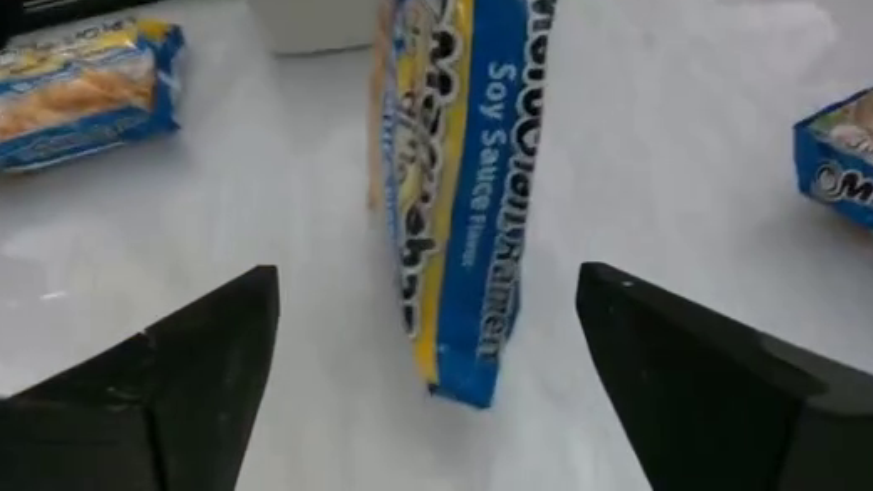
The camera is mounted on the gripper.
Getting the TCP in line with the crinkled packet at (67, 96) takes seventeen centimetres to the left and zero centimetres up.
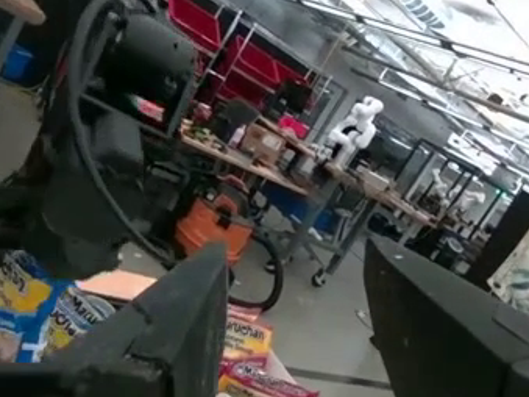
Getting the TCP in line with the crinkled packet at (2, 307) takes twenty-two centimetres to the left and twenty centimetres down.
